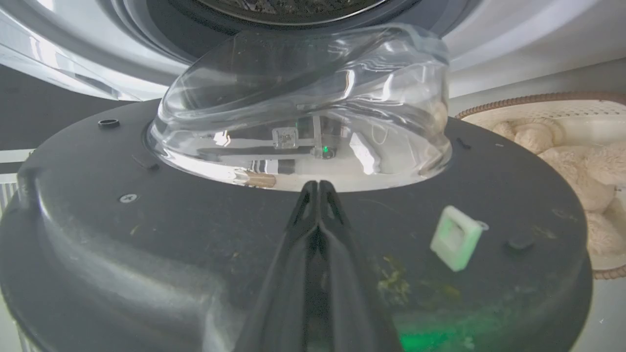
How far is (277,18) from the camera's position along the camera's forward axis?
1.273 ft

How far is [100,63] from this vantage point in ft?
0.89

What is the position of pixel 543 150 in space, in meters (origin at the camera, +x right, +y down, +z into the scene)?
(0.379, -0.037, 0.381)

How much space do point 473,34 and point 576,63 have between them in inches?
7.12

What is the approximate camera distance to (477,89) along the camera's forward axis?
408 millimetres

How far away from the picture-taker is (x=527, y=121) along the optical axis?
41.4cm

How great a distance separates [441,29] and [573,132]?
1.046ft

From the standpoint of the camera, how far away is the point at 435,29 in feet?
0.84

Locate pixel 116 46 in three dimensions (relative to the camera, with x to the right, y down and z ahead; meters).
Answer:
(-0.222, -0.143, 0.263)

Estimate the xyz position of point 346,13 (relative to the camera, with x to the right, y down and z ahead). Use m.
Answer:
(0.054, -0.252, 0.375)

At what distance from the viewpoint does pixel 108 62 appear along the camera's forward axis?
0.922ft

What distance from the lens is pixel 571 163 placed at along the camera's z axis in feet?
1.12

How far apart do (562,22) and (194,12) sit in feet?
1.30

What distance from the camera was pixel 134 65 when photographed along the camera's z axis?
1.022 ft

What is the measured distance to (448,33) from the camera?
0.27 metres

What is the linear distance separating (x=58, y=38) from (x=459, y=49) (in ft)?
1.45
